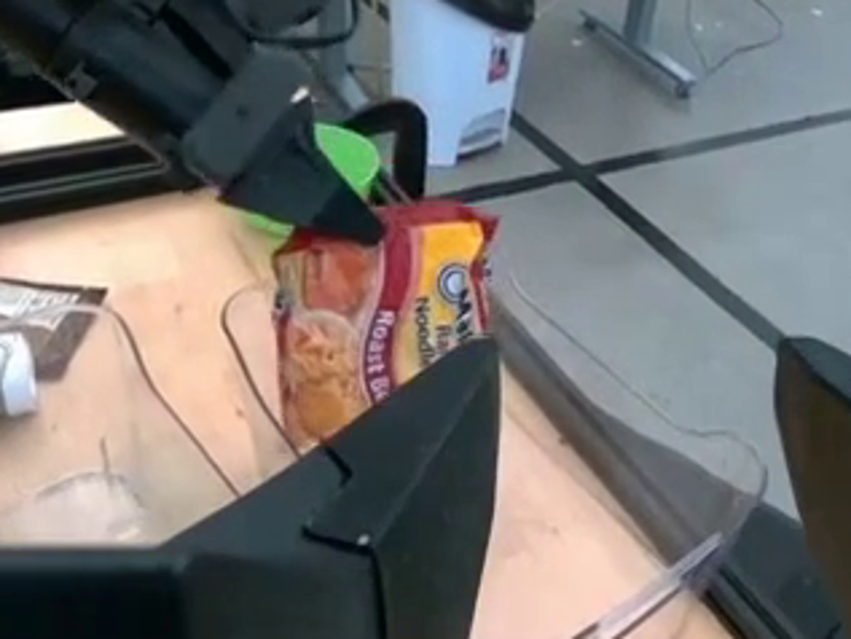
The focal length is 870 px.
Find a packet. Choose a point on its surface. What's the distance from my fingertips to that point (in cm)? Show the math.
Where the fingertips would meet: at (635, 371), depth ≈ 10.9 cm
Packet: at (377, 307), depth ≈ 41.7 cm
Ahead = object depth - fingertip depth = 41.7 - 10.9 = 30.8 cm
Right of the fingertips ≈ -9.4 cm
Down from the fingertips ≈ 2.2 cm
Straight-line distance = sqrt(ahead^2 + right^2 + down^2) = sqrt(30.8^2 + (-9.4)^2 + 2.2^2) = 32.3 cm
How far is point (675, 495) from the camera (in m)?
0.48
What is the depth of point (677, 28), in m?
3.72
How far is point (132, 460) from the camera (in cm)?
48.4
